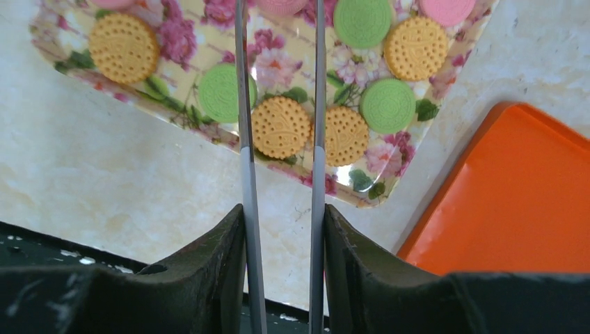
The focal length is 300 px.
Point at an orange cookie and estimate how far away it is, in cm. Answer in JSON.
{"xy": [124, 46], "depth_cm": 21.6}
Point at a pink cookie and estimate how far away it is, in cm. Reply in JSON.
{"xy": [453, 15], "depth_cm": 23.0}
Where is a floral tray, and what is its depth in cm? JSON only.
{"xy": [191, 24], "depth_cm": 22.4}
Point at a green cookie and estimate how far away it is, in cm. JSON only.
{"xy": [218, 85], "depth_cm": 22.8}
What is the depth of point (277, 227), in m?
0.269
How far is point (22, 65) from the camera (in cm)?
22.8
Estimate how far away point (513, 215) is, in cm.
27.9
